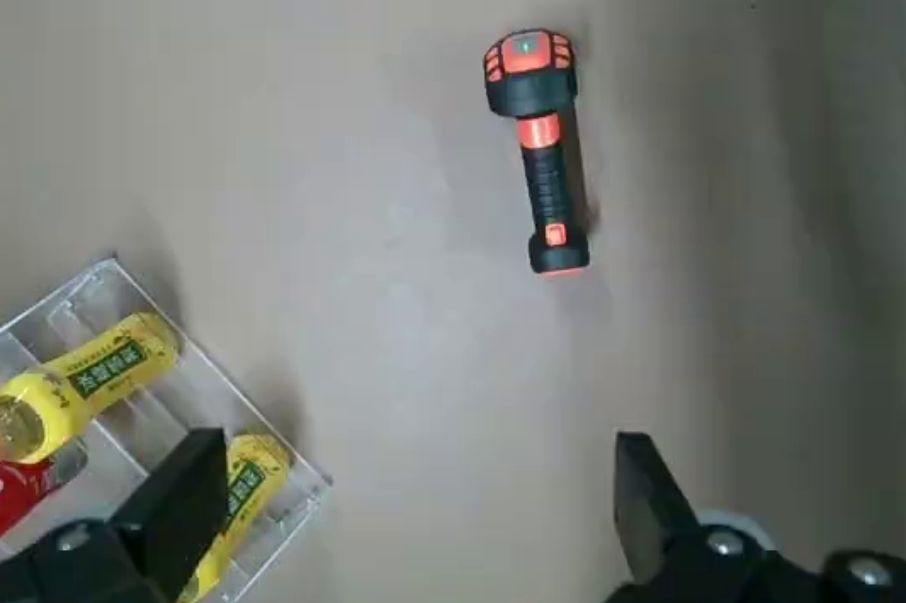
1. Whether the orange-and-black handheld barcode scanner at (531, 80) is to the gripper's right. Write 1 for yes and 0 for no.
1
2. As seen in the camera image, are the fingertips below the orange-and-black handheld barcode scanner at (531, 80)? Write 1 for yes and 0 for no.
1.
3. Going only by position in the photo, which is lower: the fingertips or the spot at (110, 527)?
In the photo, the spot at (110, 527) appears lower than the fingertips.
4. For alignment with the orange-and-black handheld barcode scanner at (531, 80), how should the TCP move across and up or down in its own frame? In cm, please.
Shift 5.5 centimetres to the right and 11.7 centimetres up.
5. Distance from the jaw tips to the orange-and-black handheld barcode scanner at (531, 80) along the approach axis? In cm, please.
36.2 centimetres from the fingertips.
